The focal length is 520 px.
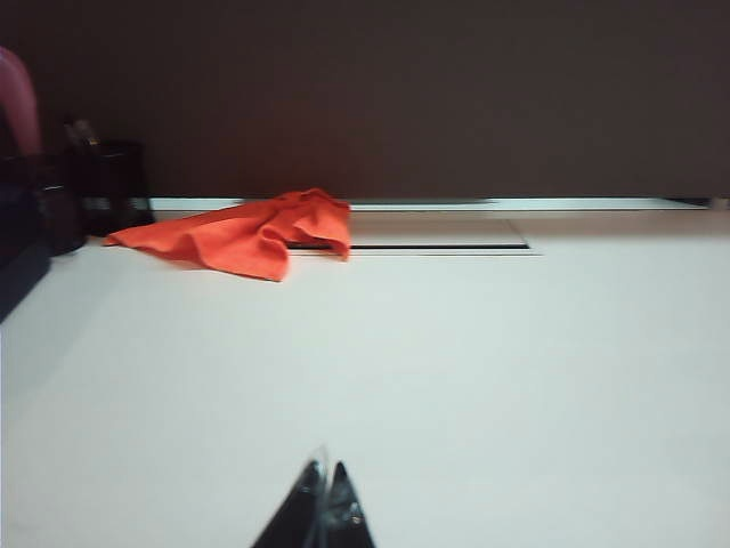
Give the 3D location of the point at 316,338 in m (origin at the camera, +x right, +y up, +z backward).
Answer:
(-0.049, -0.053, -0.431)

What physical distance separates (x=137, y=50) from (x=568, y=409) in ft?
1.951

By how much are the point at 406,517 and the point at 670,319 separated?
325mm

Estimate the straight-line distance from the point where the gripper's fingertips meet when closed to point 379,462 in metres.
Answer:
0.229

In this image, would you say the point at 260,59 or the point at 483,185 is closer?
the point at 260,59

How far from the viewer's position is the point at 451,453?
318 mm

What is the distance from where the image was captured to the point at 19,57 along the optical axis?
0.604m

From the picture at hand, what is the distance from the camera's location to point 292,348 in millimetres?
417

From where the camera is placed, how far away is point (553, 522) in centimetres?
27.5

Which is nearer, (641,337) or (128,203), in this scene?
(641,337)

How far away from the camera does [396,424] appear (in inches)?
13.43

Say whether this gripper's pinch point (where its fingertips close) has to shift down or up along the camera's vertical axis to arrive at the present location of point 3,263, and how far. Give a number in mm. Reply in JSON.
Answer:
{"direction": "up", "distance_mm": 49}

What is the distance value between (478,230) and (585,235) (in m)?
0.130

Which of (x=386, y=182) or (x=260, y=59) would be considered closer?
(x=260, y=59)

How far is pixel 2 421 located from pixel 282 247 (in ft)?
0.972

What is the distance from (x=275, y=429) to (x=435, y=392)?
0.375 ft

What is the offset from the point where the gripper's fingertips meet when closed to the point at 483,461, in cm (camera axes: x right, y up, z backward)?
(7.4, -7.4, -21.8)

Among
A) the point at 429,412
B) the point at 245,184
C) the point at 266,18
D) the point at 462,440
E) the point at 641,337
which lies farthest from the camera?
the point at 245,184

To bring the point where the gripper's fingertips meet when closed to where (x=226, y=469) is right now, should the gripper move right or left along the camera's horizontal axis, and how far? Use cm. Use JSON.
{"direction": "left", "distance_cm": 7.8}

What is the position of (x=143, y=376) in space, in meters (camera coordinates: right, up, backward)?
(-0.171, -0.074, -0.384)

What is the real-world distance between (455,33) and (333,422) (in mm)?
479

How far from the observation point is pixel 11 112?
0.532 m

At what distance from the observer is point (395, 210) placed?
0.721 meters

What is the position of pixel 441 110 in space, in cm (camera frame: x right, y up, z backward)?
(8.4, 20.7, -64.9)

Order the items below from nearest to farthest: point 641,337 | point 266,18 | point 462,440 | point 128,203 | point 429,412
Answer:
point 462,440, point 429,412, point 641,337, point 266,18, point 128,203

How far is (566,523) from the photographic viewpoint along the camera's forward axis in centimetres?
27.5

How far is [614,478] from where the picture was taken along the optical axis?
30.3cm
